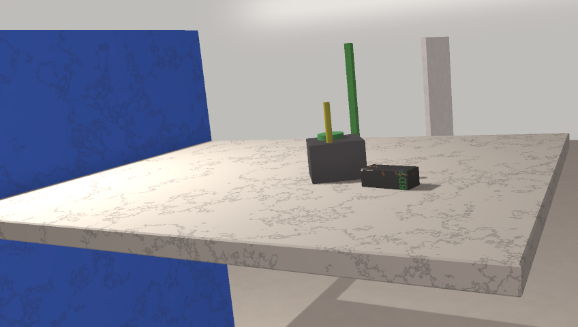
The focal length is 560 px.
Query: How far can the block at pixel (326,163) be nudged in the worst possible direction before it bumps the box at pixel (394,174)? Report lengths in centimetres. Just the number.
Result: 2.6
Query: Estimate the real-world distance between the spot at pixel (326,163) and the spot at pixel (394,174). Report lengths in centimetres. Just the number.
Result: 12.2
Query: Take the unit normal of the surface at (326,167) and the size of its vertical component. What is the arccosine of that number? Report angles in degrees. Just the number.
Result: 90
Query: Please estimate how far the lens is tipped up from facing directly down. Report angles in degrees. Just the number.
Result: 80
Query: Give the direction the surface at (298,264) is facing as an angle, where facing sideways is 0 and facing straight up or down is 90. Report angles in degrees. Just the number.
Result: 0
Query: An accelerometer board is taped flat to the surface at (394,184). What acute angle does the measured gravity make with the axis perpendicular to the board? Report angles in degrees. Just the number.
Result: 90
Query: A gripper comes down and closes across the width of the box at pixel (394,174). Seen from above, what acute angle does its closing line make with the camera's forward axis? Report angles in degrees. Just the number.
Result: 41
